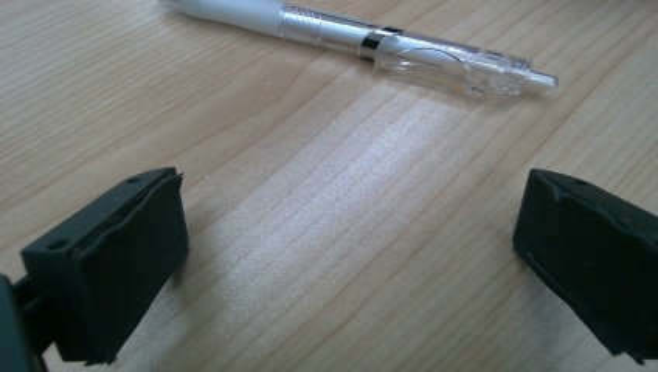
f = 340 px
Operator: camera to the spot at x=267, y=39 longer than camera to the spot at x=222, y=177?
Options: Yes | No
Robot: Yes
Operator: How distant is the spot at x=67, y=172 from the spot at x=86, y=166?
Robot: 0.6 cm
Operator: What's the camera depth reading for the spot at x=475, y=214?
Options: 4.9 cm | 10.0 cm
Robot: 10.0 cm
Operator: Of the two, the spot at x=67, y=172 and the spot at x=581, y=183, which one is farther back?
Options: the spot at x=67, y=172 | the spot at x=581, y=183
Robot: the spot at x=67, y=172
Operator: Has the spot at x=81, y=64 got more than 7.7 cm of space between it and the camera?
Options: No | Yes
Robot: Yes
